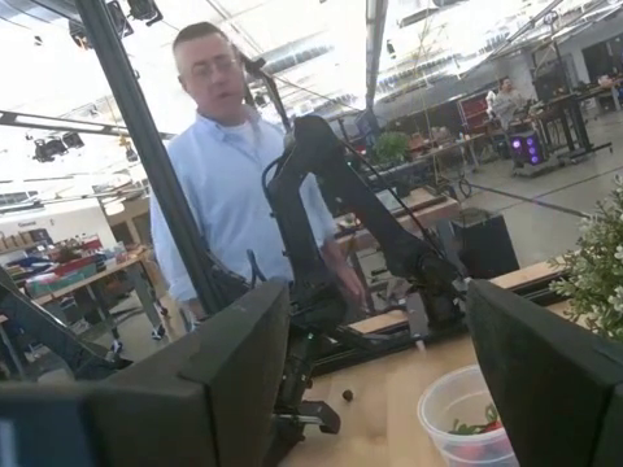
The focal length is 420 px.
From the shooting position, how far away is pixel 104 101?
420.2 centimetres

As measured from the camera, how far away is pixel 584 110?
4.11 meters

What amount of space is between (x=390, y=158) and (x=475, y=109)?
72.98 inches

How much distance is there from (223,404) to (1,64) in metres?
4.17

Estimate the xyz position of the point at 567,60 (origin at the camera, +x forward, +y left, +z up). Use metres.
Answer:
(4.071, -2.623, 1.774)

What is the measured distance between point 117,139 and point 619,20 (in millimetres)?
5211

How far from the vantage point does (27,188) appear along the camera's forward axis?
4.20m

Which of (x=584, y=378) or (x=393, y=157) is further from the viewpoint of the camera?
(x=393, y=157)

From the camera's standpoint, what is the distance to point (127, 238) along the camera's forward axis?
15.032 ft

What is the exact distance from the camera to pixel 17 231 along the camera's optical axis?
4.11 m

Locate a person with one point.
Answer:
(235, 195)

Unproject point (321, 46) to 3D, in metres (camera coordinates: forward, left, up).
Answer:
(4.542, -0.113, 2.032)

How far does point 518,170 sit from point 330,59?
7.786ft

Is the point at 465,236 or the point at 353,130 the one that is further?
the point at 353,130

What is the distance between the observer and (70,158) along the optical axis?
4382mm

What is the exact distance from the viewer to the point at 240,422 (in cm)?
7.0

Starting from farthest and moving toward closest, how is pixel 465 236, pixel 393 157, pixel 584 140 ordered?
pixel 584 140 > pixel 393 157 > pixel 465 236

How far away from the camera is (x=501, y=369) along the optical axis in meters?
0.09
